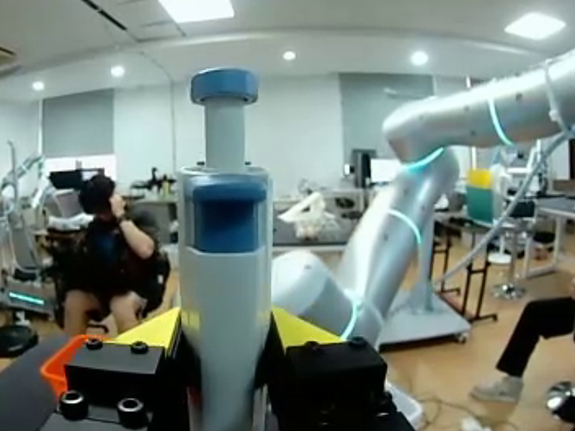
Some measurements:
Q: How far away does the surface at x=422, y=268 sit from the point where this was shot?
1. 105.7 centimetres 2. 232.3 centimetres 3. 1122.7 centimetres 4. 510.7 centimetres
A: 2.
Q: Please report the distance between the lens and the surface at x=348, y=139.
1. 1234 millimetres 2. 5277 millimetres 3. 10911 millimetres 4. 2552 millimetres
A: 2.
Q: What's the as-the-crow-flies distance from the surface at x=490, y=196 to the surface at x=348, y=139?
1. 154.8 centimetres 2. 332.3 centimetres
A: 2.
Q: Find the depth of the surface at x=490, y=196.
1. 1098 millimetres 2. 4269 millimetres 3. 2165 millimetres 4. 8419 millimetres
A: 3.
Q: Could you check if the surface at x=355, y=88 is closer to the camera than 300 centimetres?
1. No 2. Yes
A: 1.
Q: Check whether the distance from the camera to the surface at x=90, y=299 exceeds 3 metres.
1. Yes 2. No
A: 2.
